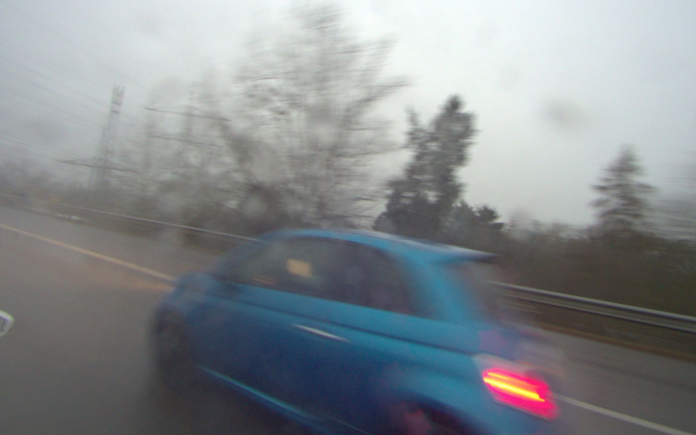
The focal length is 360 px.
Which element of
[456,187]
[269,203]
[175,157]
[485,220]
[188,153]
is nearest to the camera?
[269,203]

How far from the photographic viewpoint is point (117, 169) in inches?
985

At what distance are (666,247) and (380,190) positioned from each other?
62.7 ft

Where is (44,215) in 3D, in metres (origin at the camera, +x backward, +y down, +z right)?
(-20.91, -0.68, -17.85)

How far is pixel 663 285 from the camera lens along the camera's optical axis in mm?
10787

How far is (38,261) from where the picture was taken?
294 inches

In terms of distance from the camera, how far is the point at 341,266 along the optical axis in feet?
7.97

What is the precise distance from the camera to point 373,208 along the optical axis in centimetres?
2546

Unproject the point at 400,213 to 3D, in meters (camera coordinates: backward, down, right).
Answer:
(-39.31, -1.44, 5.57)

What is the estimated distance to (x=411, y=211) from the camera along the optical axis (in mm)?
38110

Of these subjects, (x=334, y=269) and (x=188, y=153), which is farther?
(x=188, y=153)

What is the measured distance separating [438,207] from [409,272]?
3606 cm

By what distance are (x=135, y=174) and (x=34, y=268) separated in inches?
798

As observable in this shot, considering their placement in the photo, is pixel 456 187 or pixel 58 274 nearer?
pixel 58 274

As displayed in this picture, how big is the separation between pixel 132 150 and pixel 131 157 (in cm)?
82

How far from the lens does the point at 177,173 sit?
2574 cm

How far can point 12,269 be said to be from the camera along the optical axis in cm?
635

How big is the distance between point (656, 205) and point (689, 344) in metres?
3.74

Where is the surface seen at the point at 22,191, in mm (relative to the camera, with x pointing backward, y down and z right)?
(-29979, -2834, -27427)

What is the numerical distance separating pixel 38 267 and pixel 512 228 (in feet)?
254

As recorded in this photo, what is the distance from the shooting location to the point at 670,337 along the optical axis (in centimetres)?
909

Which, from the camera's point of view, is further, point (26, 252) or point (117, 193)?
point (117, 193)

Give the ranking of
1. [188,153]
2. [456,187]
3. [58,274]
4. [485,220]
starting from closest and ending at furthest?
[58,274], [188,153], [456,187], [485,220]
